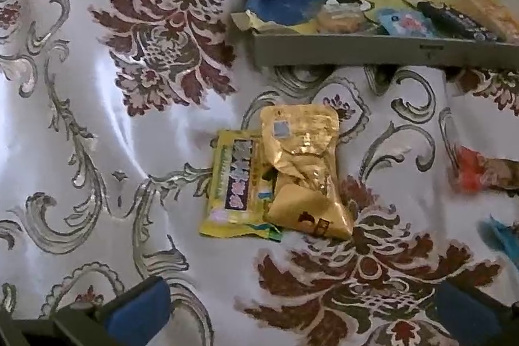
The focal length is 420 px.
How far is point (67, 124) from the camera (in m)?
0.29
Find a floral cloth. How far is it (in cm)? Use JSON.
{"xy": [30, 158], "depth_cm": 27.9}
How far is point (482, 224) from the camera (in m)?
0.31
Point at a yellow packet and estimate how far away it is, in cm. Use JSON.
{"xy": [239, 193], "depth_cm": 30.9}
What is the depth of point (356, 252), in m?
0.29
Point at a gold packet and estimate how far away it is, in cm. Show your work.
Location: (299, 135)
Opposite edges: (302, 105), (311, 234)
Span in pixels = √((311 - 302)² + (234 - 105)²) = 129 px
Physical span ≈ 10.1 cm
Depth = focal length · physical span / span in pixels = 420 · 10.1 / 129 = 32.9 cm
